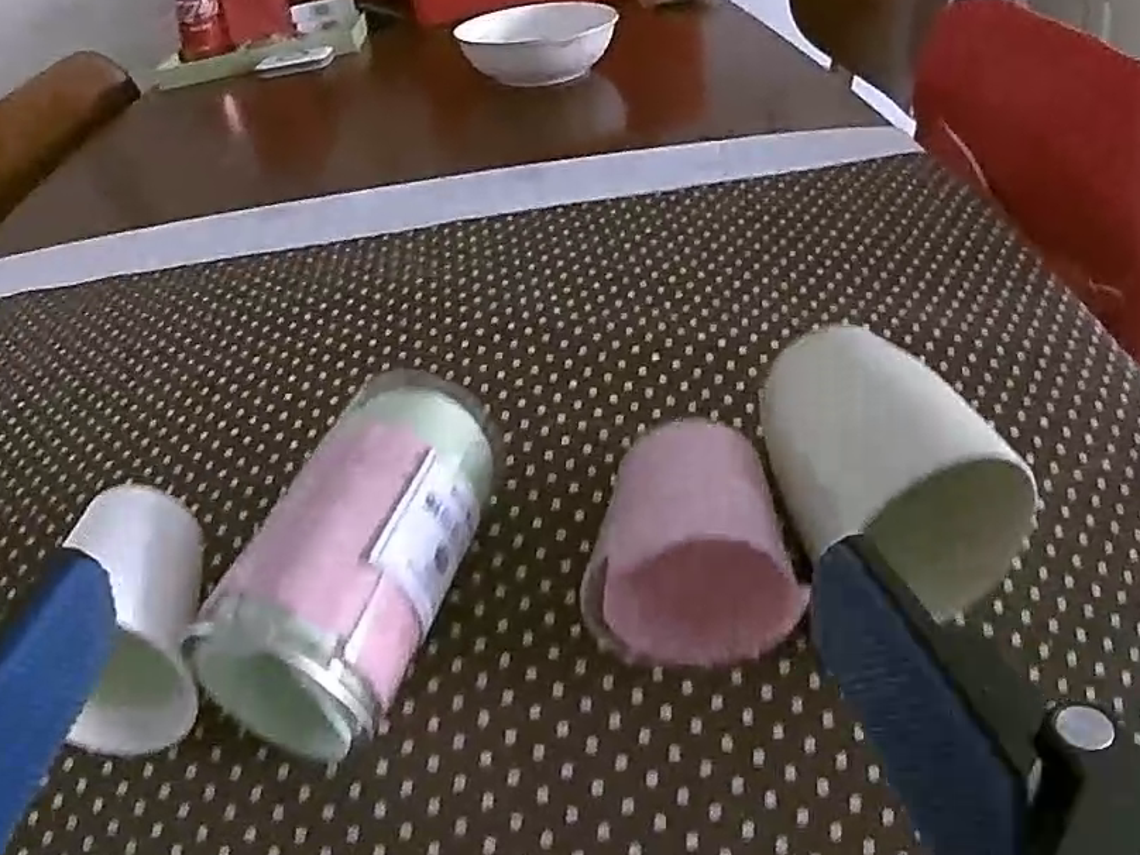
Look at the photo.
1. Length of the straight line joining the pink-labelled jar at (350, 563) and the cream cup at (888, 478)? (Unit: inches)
6.5 inches.
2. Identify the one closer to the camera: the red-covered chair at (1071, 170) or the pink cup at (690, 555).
The pink cup.
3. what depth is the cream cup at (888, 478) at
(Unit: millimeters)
235 millimeters.
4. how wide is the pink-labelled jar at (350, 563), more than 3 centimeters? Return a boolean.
True
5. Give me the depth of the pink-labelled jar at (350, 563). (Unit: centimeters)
26.0 centimeters.
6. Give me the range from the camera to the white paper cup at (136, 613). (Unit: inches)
10.0 inches.
